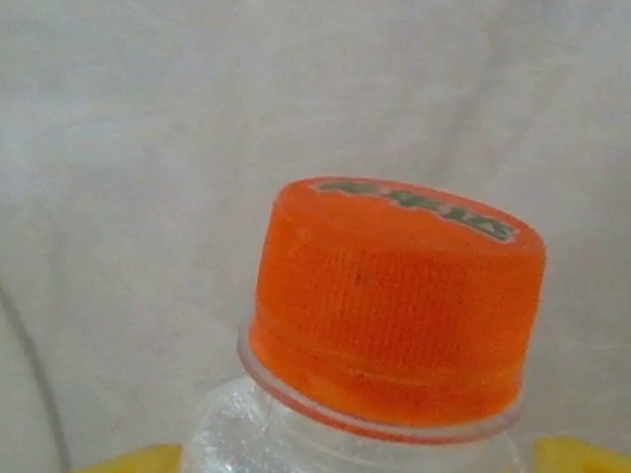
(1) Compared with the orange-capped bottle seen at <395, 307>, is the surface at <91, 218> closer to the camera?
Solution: No.
